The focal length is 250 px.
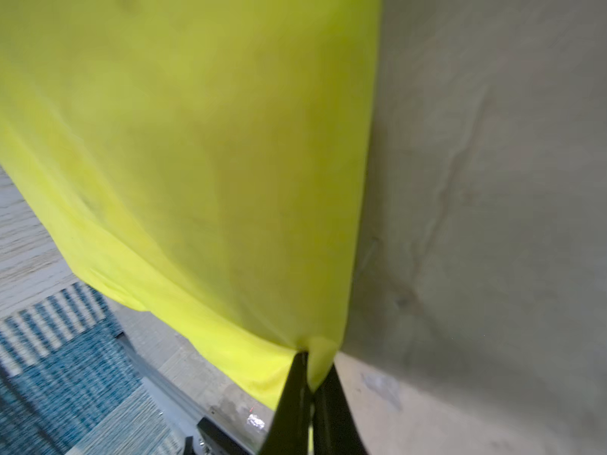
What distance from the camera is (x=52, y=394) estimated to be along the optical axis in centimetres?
38.3

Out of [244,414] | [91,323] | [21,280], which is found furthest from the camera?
[91,323]

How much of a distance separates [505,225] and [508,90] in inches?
0.92

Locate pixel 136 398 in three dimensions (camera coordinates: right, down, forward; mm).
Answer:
(-292, 280, 471)

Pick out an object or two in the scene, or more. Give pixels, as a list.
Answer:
- folded bright yellow plastic raincoat (199, 157)

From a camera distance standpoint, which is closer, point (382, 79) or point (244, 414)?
point (382, 79)

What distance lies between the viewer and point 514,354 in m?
0.059

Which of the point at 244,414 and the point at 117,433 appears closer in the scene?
the point at 244,414

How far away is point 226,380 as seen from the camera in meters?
0.209

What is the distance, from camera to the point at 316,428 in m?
0.071

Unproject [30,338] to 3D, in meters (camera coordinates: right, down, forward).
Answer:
(-0.354, 0.135, 0.356)

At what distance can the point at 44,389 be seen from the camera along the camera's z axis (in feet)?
1.228

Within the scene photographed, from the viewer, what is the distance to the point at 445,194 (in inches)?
2.06

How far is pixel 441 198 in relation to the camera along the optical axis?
0.053 metres

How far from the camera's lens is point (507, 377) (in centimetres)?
6.3

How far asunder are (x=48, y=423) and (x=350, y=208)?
1.810 feet

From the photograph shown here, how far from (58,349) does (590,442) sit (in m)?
0.532

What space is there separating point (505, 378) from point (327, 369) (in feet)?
0.160
